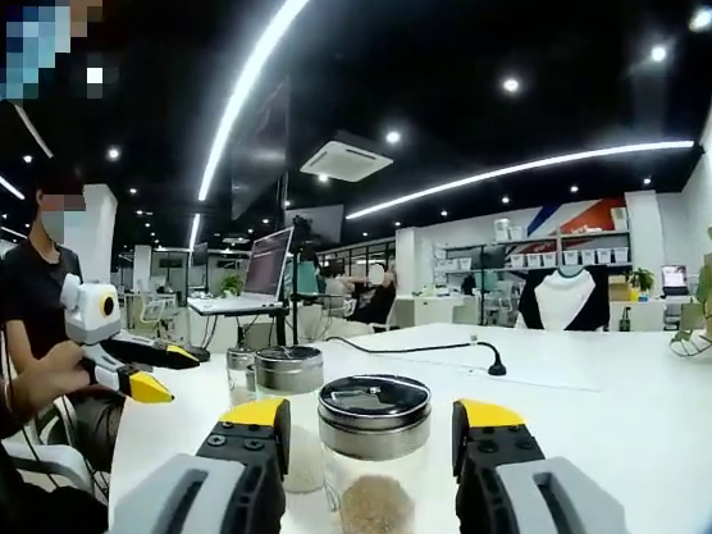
the depth at pixel column 361, row 263?
=> 5.85 m
Which of the two, pixel column 323, row 127 or pixel column 430, row 304, is further from the camera?
=> pixel column 430, row 304
Which has the larger depth value, pixel column 459, row 256 or pixel column 548, row 149?
=> pixel column 459, row 256
Estimate the camera's range to pixel column 167, row 206.
=> 4.53 m
0.78 m: is pixel column 246, row 76 farther than that from the camera? Yes or no?
=> yes
What's the length of the vector from pixel column 459, row 256 to pixel column 246, row 76?
=> 5.14 m
